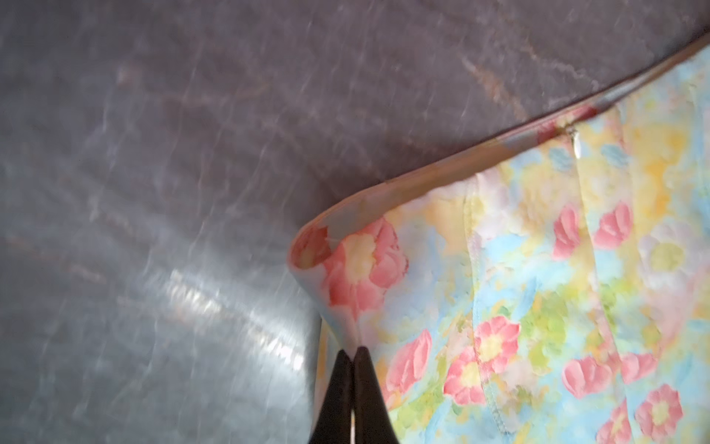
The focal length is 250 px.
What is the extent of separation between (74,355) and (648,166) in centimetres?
35.8

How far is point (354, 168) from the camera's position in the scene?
0.451 ft

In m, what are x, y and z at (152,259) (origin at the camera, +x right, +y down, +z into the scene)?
(-0.098, 0.018, 0.122)

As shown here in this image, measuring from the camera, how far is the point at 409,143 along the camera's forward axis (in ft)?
0.467

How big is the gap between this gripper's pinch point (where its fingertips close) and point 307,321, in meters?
0.056

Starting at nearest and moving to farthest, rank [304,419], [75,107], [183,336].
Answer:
[75,107], [183,336], [304,419]

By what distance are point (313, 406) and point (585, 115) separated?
24.6cm

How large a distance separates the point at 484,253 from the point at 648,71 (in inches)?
6.85

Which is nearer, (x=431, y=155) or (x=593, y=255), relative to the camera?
(x=431, y=155)

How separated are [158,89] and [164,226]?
0.059m

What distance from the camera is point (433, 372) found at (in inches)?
5.69

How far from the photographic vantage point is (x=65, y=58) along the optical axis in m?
0.104

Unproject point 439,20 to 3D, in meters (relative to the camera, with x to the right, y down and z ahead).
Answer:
(0.047, -0.102, 0.136)

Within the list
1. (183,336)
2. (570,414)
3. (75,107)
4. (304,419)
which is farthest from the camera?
(570,414)

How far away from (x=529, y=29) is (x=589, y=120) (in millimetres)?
67

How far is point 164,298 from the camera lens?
12.6cm

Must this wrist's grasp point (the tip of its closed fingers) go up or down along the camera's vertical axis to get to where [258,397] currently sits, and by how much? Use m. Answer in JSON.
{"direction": "down", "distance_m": 0.045}

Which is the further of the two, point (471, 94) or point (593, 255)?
point (593, 255)

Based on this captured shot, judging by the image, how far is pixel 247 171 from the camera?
0.126 m

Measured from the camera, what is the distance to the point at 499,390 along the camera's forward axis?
0.169 meters

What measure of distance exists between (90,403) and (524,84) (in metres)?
0.289

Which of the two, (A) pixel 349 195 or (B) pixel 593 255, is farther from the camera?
(B) pixel 593 255

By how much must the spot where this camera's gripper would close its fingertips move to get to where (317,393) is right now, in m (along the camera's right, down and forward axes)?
(-0.020, 0.046, 0.056)

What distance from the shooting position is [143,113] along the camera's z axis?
4.45 inches

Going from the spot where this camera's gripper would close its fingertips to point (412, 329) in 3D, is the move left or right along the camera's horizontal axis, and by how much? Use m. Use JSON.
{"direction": "right", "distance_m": 0.029}

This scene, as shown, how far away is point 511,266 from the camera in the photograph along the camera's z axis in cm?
15.3

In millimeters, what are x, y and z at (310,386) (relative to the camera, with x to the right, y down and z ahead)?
(-26, 94, 150)
